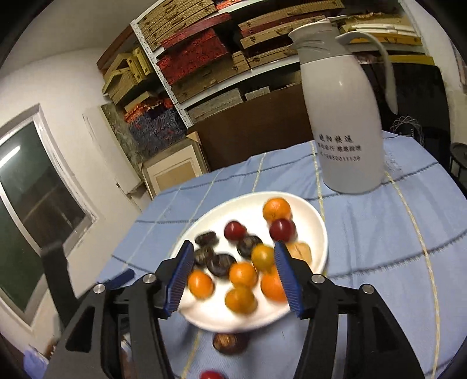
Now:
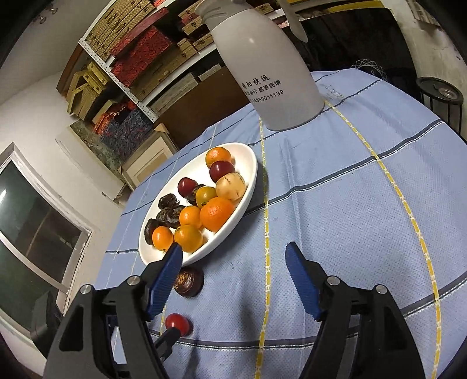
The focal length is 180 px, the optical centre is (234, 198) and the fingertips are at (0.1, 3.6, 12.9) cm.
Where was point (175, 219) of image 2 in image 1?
[221, 269]
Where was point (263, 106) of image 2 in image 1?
[333, 164]
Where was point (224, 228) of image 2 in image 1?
[288, 307]
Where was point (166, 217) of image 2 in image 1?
[208, 261]
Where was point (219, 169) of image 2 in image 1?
[283, 229]
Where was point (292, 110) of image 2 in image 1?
[358, 176]
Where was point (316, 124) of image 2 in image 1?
[377, 198]
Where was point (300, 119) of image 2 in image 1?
[362, 187]
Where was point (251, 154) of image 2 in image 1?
[318, 220]
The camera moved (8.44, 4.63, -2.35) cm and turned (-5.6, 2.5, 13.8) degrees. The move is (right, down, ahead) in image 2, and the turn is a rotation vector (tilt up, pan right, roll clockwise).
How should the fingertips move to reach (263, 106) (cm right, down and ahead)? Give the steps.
In image 1: (333, 164)
Lens distortion: too large to triangulate
Depth: about 29.5 cm
Right of the camera: about 5.2 cm
Down from the camera: about -16.8 cm
Offset = (right, down, depth) - fingertips = (5.2, -16.8, 29.5) - (0.1, 3.6, 12.9) = (5.1, -20.4, 16.6) cm
Between the fingers? no
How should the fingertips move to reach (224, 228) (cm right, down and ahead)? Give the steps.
In image 1: (288, 307)
Lens distortion: too large to triangulate
Depth: about 18.7 cm
Right of the camera = (x - centre x) * depth / focal length = (224 - 234) * 18.7 / 180 = -1.0 cm
Down from the camera = (y - centre y) * depth / focal length = (228 - 198) * 18.7 / 180 = 3.1 cm
Offset = (right, down, depth) - fingertips = (-1.0, 3.1, 18.7) - (0.1, 3.6, 12.9) = (-1.1, -0.5, 5.8) cm
Between the fingers? no
